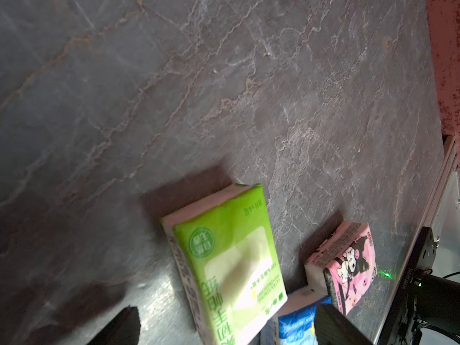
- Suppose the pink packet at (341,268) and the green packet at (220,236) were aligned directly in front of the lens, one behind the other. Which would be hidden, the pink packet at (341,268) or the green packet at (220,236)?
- the pink packet
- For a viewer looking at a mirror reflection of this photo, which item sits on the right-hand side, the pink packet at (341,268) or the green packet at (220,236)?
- the green packet
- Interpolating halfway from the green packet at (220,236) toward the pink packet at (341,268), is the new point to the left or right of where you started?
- right
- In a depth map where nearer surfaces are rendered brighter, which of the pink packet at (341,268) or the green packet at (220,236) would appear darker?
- the pink packet
